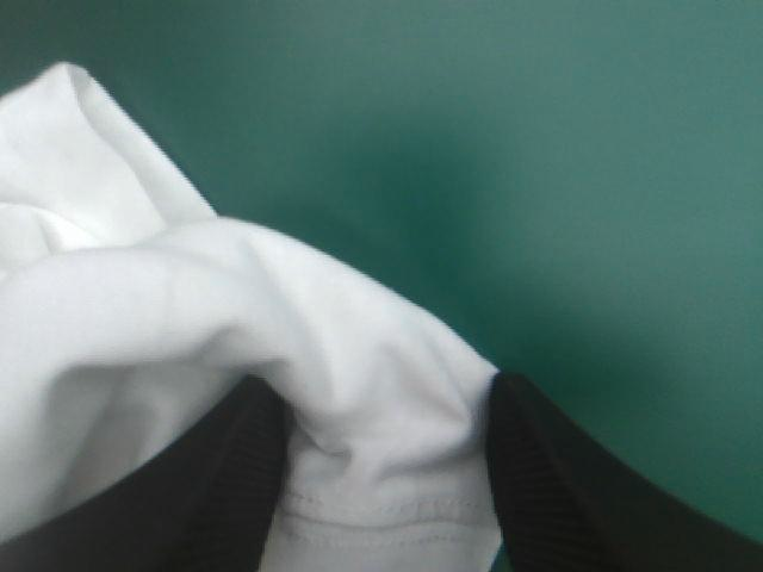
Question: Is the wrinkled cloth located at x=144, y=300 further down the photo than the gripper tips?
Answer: No.

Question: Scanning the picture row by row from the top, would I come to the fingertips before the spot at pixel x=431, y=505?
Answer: Yes.

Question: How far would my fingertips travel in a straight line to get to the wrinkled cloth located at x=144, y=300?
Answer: Approximately 5.3 centimeters.

